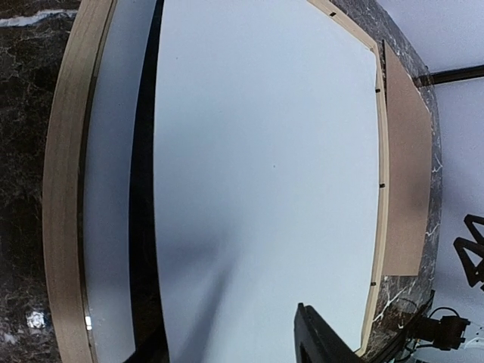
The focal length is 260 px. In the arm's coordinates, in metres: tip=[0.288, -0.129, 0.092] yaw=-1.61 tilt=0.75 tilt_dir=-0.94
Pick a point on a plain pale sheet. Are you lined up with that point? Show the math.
Plain pale sheet: pixel (266, 117)
Where the gripper would land if lowered vertically: (179, 278)
Offset right in the picture ~ 0.068 m
Offset up in the picture ~ 0.102 m
Picture right, in the arm's axes = (cos(yaw), sin(yaw)) = (cos(-1.61), sin(-1.61)) = (-0.039, -0.999)
Picture up, in the arm's axes = (-sin(yaw), cos(yaw)) = (0.999, -0.039)
Move = offset right * picture right + offset up * picture up = 0.068 * (-0.039, -0.999) + 0.102 * (0.999, -0.039) = (0.099, -0.072) m
New position = tip + move = (0.288, -0.129) + (0.099, -0.072) = (0.387, -0.201) m
Distance to move = sqrt(0.099**2 + (-0.072)**2) = 0.122 m
Lined up (within 0.02 m)? 0.122 >= 0.02, so no
